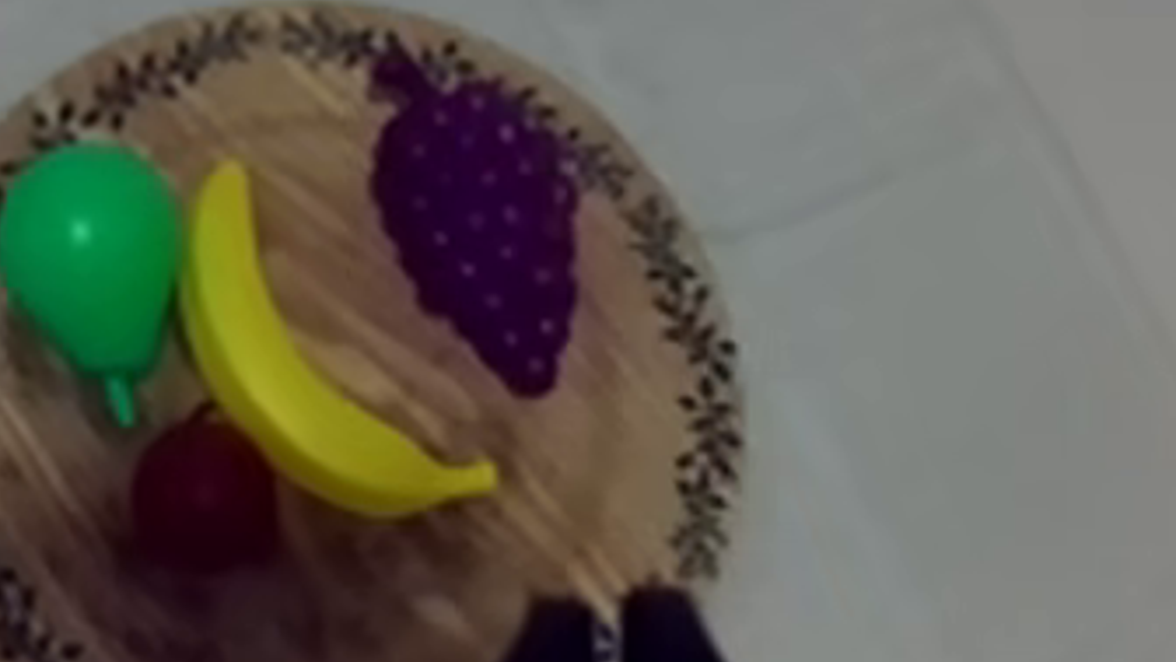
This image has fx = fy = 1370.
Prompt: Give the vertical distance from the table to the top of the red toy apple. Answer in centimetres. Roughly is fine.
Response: 4 centimeters

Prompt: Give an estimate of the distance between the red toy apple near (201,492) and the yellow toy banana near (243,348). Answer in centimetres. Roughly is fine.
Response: 5 centimeters

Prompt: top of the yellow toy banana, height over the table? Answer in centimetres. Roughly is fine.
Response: 3 centimeters

